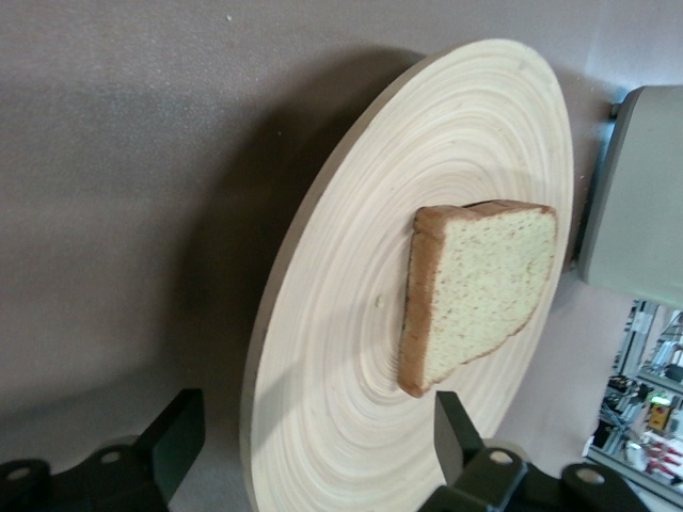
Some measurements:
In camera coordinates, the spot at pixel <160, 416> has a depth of 0.13 m.
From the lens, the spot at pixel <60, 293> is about 0.13 m away.
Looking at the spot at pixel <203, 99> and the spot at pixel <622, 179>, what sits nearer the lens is the spot at pixel <203, 99>.
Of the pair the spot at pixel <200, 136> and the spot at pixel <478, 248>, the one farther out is the spot at pixel <478, 248>.
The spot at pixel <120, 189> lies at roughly 0.13 m from the camera.
